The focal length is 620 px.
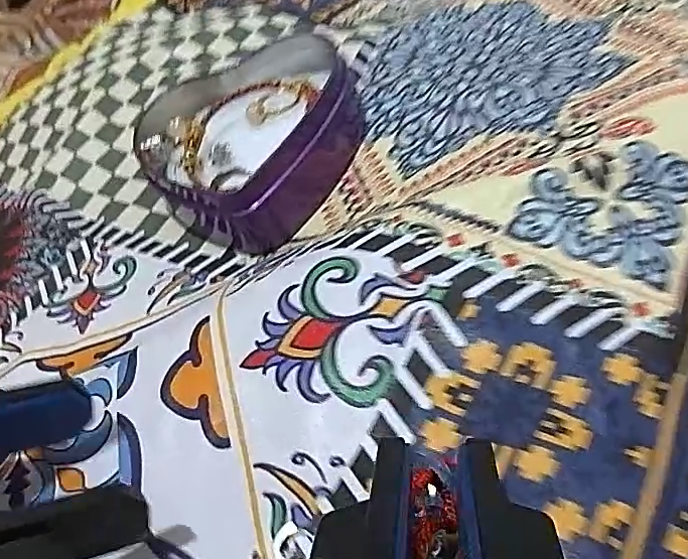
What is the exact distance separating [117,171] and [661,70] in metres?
0.27

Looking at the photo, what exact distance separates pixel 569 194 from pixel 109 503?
0.15m

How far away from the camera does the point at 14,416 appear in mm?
140

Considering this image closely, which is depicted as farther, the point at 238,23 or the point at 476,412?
the point at 238,23

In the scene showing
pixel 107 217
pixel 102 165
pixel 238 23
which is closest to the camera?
pixel 107 217

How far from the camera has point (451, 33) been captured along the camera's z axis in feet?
0.94

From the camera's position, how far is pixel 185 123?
0.28 m

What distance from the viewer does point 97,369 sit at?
189mm

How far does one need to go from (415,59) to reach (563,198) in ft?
0.43

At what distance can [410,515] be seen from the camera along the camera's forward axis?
0.09m

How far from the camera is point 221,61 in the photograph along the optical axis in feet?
1.10

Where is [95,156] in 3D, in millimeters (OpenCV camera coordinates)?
(-138, -68, 321)

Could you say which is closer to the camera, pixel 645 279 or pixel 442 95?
pixel 645 279

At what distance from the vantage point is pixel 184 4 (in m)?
0.43

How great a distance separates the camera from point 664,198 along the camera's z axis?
6.96 inches

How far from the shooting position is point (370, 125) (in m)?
0.27

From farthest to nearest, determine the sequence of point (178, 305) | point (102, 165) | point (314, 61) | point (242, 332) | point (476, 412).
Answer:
point (102, 165) → point (314, 61) → point (178, 305) → point (242, 332) → point (476, 412)

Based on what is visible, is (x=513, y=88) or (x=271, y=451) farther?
(x=513, y=88)

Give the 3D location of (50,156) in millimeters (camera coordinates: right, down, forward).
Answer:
(-171, -72, 329)

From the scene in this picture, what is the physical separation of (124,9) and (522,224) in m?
0.54

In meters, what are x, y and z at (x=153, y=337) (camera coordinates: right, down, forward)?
(-0.061, 0.018, 0.193)

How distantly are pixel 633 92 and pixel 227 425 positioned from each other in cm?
18.0

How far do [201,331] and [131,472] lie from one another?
1.88 inches
